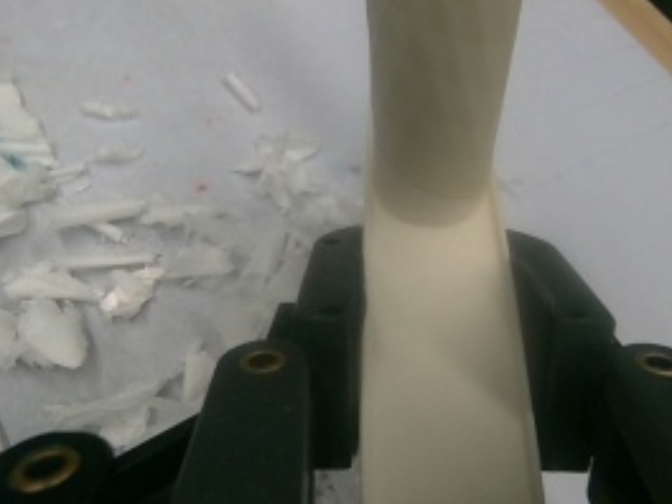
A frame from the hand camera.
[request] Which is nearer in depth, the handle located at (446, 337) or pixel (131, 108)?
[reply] handle located at (446, 337)
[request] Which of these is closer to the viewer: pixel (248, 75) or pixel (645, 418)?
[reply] pixel (645, 418)
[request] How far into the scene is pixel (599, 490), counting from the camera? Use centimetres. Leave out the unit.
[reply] 7.1
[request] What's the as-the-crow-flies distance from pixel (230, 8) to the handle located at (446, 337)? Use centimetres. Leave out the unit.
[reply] 23.7
